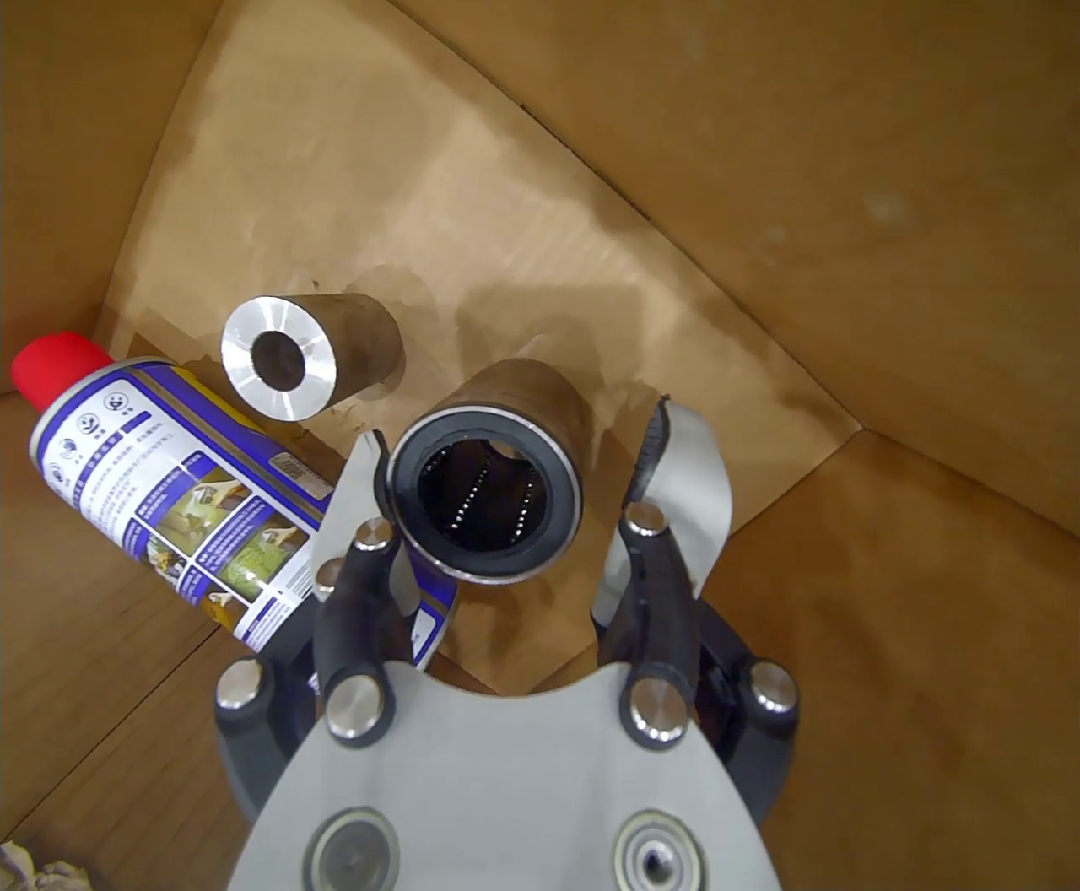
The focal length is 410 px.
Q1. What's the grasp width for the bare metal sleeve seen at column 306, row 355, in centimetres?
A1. I'd estimate 4 centimetres.

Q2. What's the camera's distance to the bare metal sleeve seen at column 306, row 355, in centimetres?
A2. Maybe 12 centimetres.

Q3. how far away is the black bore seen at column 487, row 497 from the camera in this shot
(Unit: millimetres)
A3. The depth is 123 millimetres.

